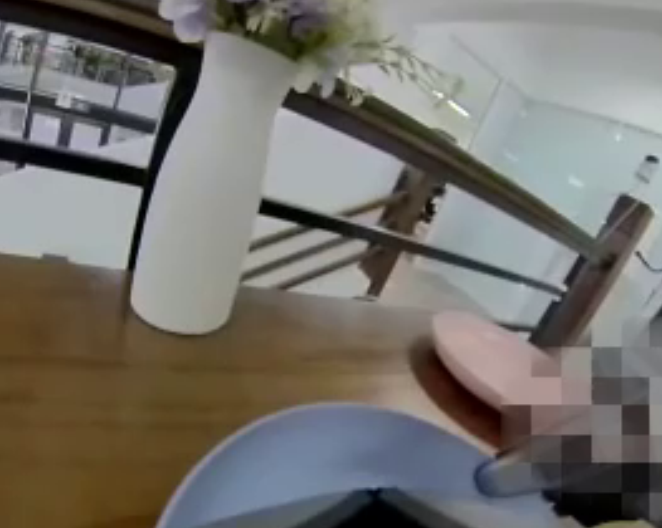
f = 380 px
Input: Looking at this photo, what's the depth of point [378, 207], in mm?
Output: 2538 mm
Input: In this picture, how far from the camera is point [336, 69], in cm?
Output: 26.5 cm
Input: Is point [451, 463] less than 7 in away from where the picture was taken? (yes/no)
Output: no
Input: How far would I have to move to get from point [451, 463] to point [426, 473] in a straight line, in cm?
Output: 1.9 cm
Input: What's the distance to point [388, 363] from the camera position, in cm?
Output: 40.2 cm
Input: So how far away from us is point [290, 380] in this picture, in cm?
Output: 31.3 cm
